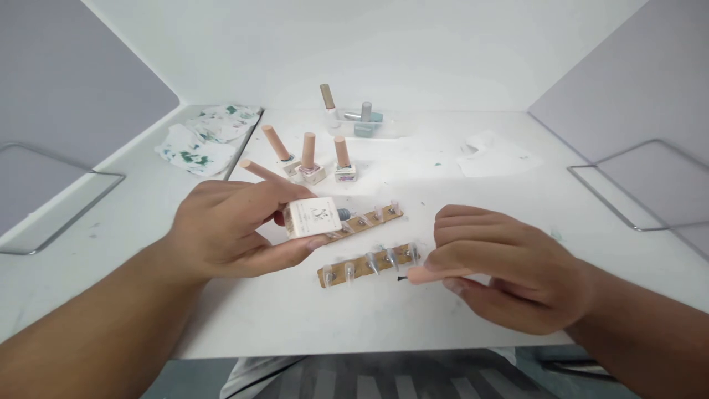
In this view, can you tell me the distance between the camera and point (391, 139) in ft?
1.077

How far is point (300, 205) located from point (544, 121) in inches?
20.69

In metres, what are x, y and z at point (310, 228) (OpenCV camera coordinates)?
(-0.028, 0.023, 0.102)

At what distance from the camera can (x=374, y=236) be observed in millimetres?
219

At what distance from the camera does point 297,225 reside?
0.331 ft

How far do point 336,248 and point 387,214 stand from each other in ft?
0.275

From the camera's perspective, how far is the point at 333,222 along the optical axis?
0.366 feet

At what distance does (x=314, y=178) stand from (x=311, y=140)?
7.3 cm

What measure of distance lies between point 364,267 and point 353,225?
0.063 metres

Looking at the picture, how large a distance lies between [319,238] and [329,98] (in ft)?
1.049

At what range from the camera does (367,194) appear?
0.253 metres

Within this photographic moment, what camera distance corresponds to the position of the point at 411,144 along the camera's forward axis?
32.0 centimetres

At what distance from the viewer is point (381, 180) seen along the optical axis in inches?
10.65

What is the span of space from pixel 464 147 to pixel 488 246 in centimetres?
30.0

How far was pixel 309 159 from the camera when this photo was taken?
22.0cm

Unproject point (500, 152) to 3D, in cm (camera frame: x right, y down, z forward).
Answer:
(25.3, -10.9, 31.1)

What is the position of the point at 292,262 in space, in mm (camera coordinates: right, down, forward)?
(-38, 49, 102)

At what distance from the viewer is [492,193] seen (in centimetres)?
25.9
